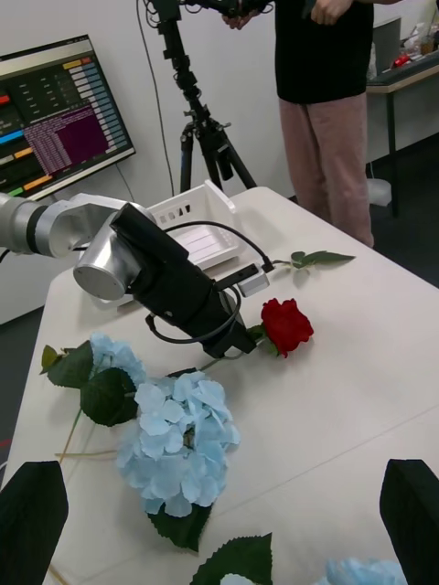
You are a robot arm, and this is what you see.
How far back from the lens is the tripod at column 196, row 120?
Seen from the camera, the tripod at column 196, row 120 lies at a depth of 1158 millimeters.
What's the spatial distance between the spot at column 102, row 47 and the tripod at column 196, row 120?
A string stretched from the spot at column 102, row 47 to the tripod at column 196, row 120 would measure 1242 millimeters.
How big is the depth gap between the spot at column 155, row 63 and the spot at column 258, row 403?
Subtracting the depth of the spot at column 258, row 403 from that of the spot at column 155, row 63 gives 1551 millimeters.
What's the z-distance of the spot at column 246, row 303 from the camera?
The spot at column 246, row 303 has a depth from the camera of 688 millimeters.
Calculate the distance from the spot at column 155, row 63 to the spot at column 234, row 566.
In the real scene, the spot at column 155, row 63 and the spot at column 234, row 566 are separated by 2367 millimeters, point to point.
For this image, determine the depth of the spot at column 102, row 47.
The camera sees the spot at column 102, row 47 at a depth of 1945 millimeters.
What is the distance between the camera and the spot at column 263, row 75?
Measured from the camera, the spot at column 263, row 75 is 2285 millimeters away.
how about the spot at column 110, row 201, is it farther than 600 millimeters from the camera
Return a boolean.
false
